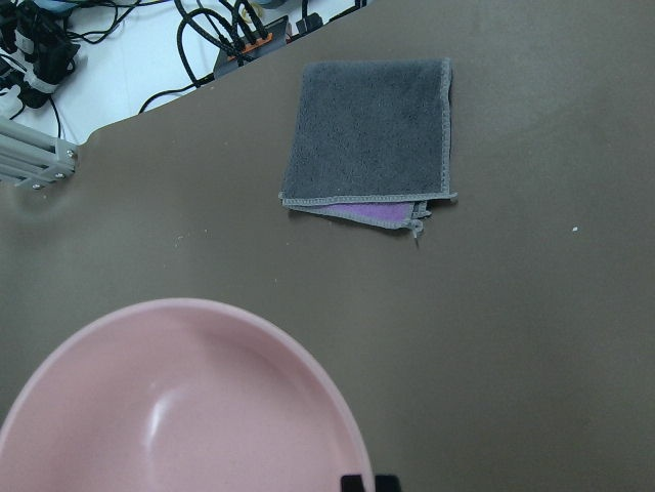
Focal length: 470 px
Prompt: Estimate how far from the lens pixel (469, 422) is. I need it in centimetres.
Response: 31.5 centimeters

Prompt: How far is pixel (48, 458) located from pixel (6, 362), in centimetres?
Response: 39.4 centimeters

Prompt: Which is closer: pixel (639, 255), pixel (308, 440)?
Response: pixel (308, 440)

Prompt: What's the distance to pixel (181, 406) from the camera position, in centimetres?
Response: 19.5 centimeters

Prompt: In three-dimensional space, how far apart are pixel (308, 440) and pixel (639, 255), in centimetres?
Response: 23.7 centimeters

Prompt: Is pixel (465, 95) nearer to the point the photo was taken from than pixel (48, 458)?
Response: no

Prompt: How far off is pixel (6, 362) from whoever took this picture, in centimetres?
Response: 49.3 centimeters

